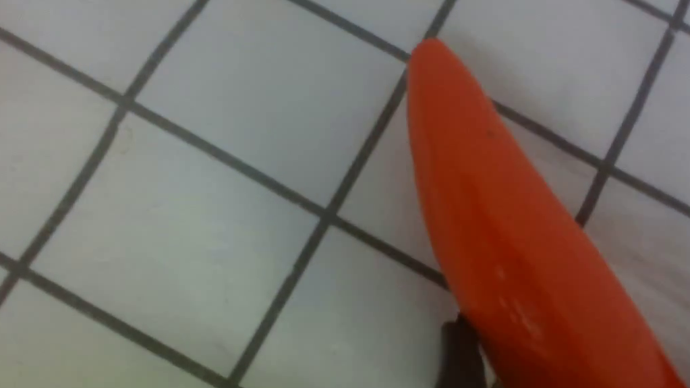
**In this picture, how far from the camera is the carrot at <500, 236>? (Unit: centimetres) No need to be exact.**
11

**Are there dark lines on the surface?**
Yes, they form a grid.

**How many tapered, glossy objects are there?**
There is one tapered, glossy object.

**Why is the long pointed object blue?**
It's not blue; it's orange-red.

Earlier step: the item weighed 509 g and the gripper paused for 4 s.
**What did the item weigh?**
The item weighed 509 g.

